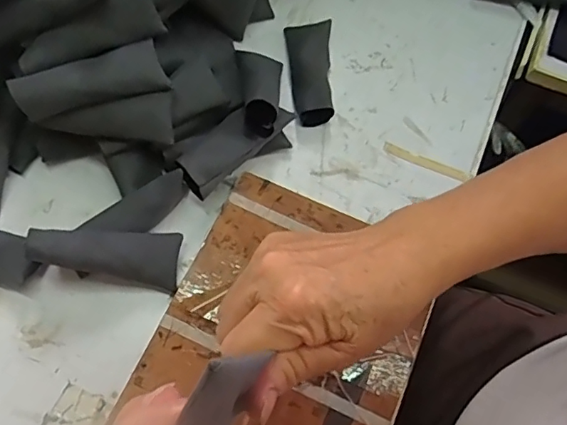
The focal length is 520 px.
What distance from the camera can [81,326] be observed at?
0.39 metres

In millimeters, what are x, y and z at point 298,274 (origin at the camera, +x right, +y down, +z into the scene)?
(6, 27, 225)

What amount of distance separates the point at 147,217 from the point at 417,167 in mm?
228

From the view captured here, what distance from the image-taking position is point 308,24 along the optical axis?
19.22 inches

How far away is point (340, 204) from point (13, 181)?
0.888 ft

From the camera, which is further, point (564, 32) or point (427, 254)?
point (564, 32)

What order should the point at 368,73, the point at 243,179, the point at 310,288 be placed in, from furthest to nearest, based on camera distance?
the point at 368,73
the point at 243,179
the point at 310,288

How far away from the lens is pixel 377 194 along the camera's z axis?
0.44 metres

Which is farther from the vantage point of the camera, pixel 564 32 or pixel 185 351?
pixel 564 32

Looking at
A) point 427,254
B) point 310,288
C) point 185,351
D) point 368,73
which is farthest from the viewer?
point 368,73

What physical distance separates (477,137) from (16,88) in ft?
1.22

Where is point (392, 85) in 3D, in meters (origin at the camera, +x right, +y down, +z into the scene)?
(0.100, -0.116, 0.480)

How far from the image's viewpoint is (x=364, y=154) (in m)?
0.45

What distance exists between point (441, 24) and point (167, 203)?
314 millimetres

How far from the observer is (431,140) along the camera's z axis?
46.2 centimetres

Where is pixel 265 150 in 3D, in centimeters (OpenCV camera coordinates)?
(-1.6, -5.3, 44.7)

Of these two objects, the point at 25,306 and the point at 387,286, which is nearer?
the point at 387,286

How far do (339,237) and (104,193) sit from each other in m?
0.24

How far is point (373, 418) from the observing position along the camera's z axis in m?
0.36

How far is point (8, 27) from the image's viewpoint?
372mm

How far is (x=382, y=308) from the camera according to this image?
23.0cm

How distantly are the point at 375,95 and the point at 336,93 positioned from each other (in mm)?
36

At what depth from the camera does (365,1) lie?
50.7 centimetres
